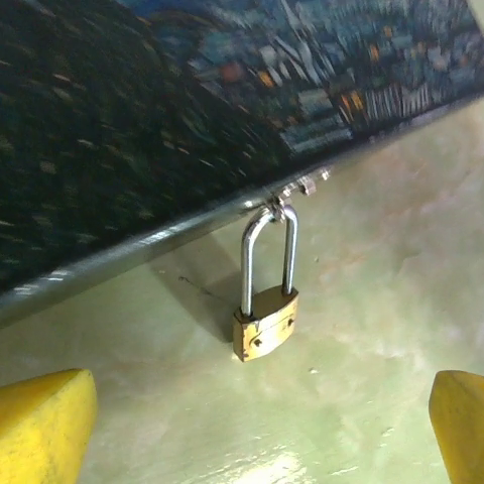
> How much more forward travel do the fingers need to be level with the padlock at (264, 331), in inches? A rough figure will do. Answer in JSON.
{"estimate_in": 2}
